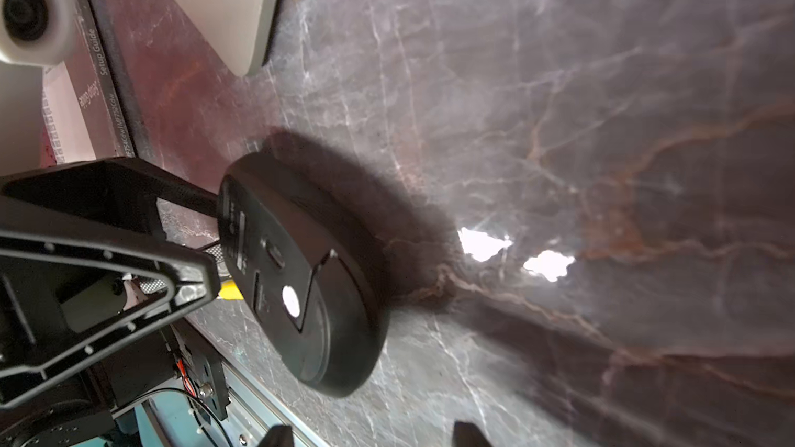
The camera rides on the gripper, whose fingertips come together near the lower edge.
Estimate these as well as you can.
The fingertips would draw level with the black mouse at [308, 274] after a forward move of 1 inch.
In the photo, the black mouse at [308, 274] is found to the left of the gripper.
